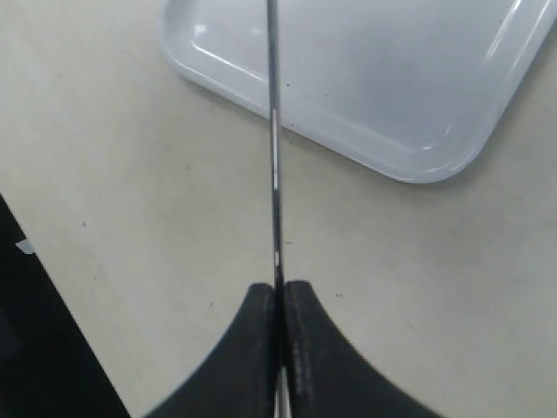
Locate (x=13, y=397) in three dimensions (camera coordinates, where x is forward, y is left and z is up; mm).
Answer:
(418, 236, -168)

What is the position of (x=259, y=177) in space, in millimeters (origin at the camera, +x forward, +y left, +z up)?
(271, 11, 19)

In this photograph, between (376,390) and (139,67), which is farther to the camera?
(139,67)

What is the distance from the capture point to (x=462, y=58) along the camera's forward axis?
0.227m

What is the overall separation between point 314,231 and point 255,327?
0.172 metres

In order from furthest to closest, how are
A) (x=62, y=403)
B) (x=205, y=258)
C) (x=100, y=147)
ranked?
(x=62, y=403)
(x=100, y=147)
(x=205, y=258)

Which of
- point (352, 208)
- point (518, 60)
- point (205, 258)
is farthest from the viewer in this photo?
point (205, 258)

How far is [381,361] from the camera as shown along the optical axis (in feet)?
0.834

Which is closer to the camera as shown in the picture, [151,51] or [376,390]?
[376,390]

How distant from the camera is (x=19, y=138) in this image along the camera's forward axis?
33.5 centimetres

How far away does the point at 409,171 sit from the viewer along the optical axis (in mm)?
235

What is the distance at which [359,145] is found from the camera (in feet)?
0.802

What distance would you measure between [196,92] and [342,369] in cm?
23.5

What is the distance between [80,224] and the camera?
321 millimetres

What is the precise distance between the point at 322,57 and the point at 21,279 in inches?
14.86

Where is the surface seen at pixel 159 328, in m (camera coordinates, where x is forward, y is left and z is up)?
(0.304, 0.077, -0.078)

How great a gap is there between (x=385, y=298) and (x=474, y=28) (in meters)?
0.143

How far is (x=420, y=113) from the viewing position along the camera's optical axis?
0.772ft

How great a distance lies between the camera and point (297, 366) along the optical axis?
0.260 feet

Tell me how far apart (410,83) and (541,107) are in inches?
2.40

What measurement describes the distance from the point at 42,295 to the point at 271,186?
293 millimetres

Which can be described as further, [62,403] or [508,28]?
[62,403]

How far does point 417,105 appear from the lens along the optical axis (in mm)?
236
